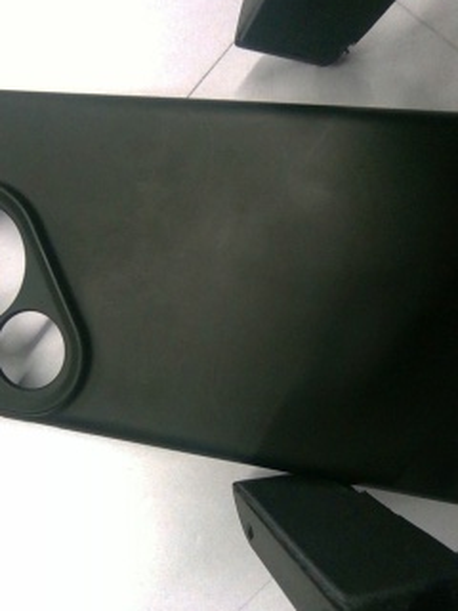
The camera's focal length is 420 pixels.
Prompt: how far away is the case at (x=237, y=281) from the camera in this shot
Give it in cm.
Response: 8.1

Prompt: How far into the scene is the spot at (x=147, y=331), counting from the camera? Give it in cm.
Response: 8.3

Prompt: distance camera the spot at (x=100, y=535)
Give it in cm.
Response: 10.4

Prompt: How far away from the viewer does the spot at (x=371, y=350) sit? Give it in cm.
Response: 7.8

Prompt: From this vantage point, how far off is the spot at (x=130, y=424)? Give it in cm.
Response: 9.4

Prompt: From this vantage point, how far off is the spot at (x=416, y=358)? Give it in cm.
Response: 7.7

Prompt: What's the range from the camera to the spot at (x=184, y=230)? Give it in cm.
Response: 8.2

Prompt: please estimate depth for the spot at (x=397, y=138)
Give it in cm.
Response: 7.6

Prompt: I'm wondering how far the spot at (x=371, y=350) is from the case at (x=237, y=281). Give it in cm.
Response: 2.8

